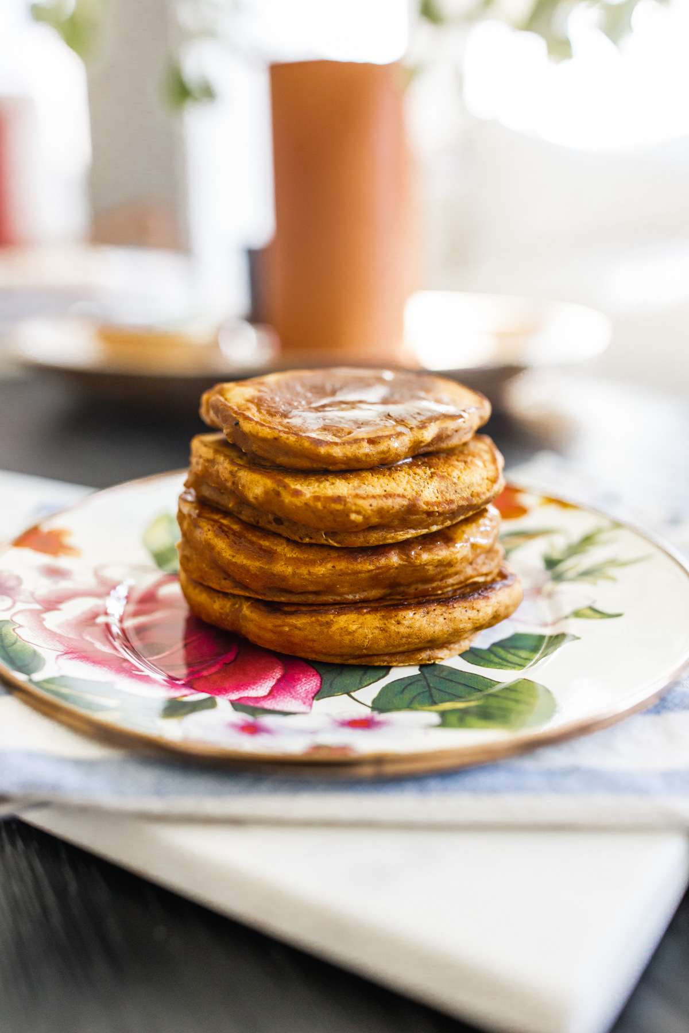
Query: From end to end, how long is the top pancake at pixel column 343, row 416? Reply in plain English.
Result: The span of the top pancake at pixel column 343, row 416 along its longest direction is 0.079 metres.
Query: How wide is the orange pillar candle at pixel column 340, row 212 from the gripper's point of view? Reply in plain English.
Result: A grasp on the orange pillar candle at pixel column 340, row 212 requires a jaw opening of about 0.077 metres.
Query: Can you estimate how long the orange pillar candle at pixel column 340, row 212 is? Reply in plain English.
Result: Physically, the orange pillar candle at pixel column 340, row 212 is about 0.170 metres in length.
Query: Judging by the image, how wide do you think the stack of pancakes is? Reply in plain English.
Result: Width-wise, the stack of pancakes comes in at 0.088 metres.
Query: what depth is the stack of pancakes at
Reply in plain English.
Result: From where the picture was taken, the stack of pancakes is about 0.321 metres away.
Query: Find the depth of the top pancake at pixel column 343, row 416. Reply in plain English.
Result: Seen from the camera, the top pancake at pixel column 343, row 416 lies at a depth of 0.334 metres.
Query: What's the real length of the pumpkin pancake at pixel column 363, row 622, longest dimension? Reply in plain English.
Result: The span of the pumpkin pancake at pixel column 363, row 622 along its longest direction is 0.084 metres.
